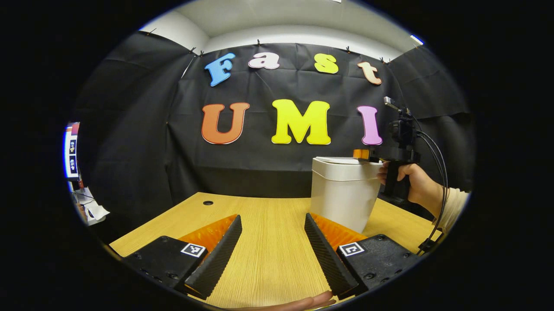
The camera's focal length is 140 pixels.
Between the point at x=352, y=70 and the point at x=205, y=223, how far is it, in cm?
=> 131.6 cm or so.
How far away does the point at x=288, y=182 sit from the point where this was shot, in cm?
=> Depth: 72.4 cm.
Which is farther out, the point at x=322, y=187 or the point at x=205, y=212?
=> It would be the point at x=205, y=212.
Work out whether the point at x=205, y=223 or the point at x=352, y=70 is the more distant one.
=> My answer is the point at x=352, y=70.
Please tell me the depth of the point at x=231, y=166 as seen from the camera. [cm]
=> About 71.4 cm.
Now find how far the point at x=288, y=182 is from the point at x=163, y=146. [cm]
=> Roughly 78.9 cm in a straight line.
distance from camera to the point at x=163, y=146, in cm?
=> Depth: 63.7 cm.
